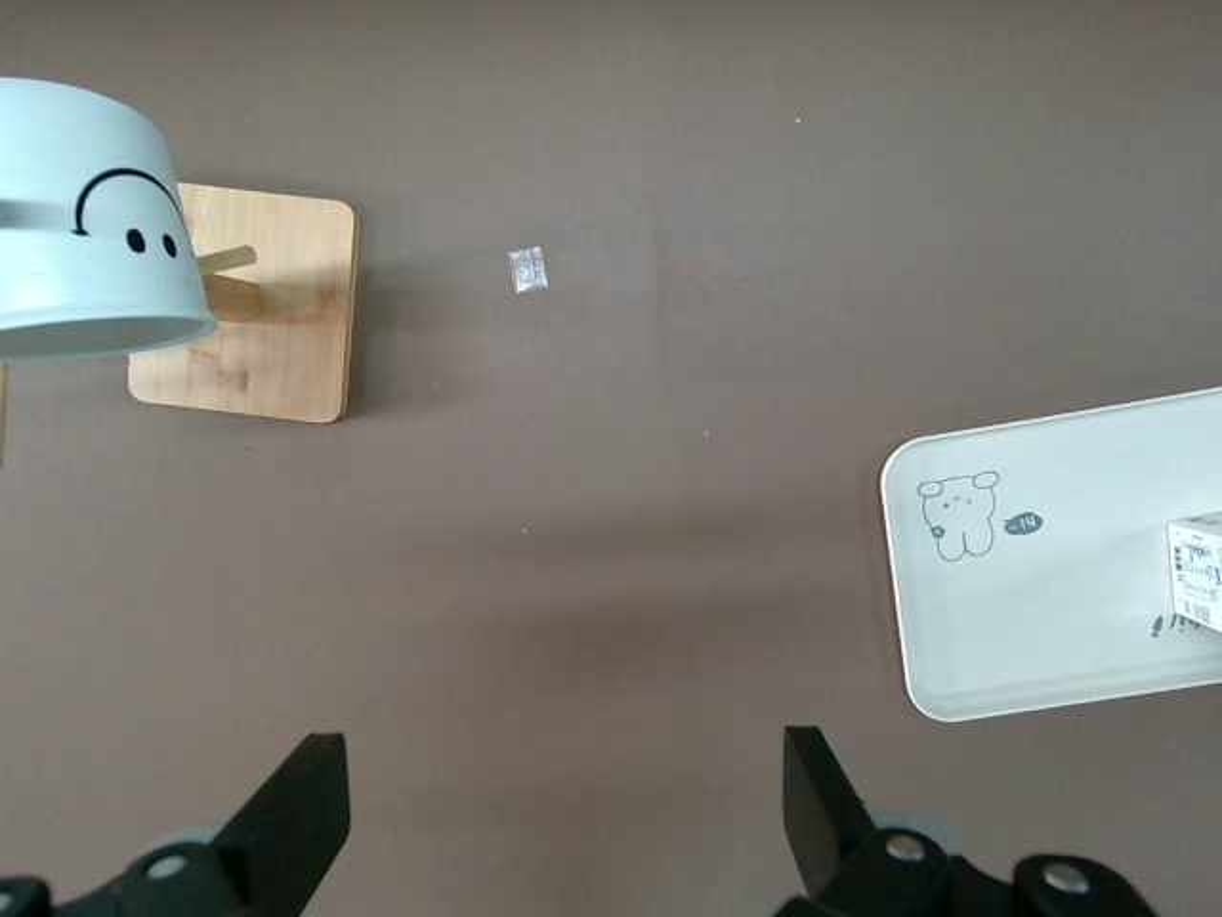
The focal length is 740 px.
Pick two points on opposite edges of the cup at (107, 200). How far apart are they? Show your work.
Actual span ≈ 10.4 cm
Edge pixels: (107, 98), (107, 354)
Span in the image = 354 − 98 = 256 px
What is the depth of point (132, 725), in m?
0.582
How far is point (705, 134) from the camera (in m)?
0.515
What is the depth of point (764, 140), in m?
0.515
